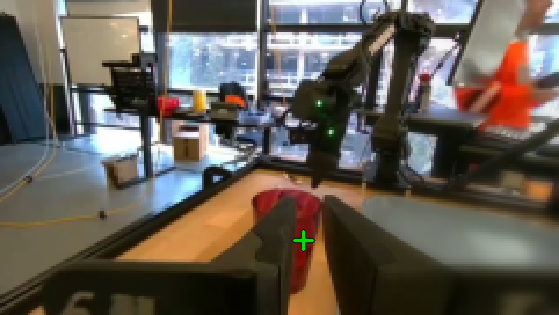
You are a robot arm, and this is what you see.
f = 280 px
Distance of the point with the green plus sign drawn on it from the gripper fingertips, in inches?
The gap from the gripper tips to the point with the green plus sign drawn on it is around 9.5in.
